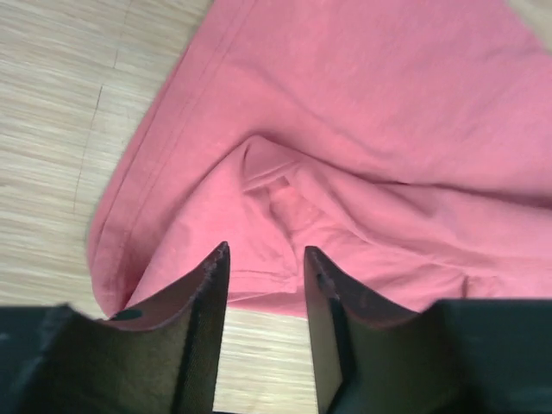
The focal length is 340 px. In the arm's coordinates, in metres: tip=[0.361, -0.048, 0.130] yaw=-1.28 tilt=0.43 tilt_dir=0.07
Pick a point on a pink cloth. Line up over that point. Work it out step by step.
Pink cloth: pixel (373, 131)
Spot straight below the gripper: (255, 164)
Gap right in the picture ≈ 0.088 m
Gap up in the picture ≈ 0.024 m
Picture right, in the arm's axes = (cos(yaw), sin(yaw)) = (cos(-1.28), sin(-1.28)) = (0.287, -0.958)
Picture up, in the arm's axes = (-sin(yaw), cos(yaw)) = (0.958, 0.287)
Move = gap right × picture right + gap up × picture up = 0.088 × (0.287, -0.958) + 0.024 × (0.958, 0.287) = (0.048, -0.077) m
Goal = tip + move = (0.361, -0.048) + (0.048, -0.077) = (0.409, -0.125) m
Length of the move = √(0.048² + (-0.077)²) = 0.091 m
Lined up already (within 0.02 m)? 0.091 ≥ 0.02, so no
